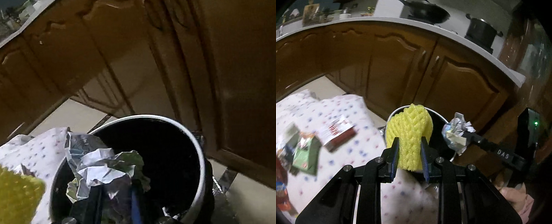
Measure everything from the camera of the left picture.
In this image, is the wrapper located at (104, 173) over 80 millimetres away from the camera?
yes

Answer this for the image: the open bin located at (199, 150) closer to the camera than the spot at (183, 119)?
yes

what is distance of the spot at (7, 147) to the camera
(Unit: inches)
Depth: 22.3 inches.

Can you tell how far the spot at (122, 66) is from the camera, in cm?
71.4 centimetres, roughly.

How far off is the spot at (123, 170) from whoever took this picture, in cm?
The spot at (123, 170) sits about 11.4 centimetres away.

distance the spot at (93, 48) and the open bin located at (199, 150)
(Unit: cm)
approx 68.5 centimetres

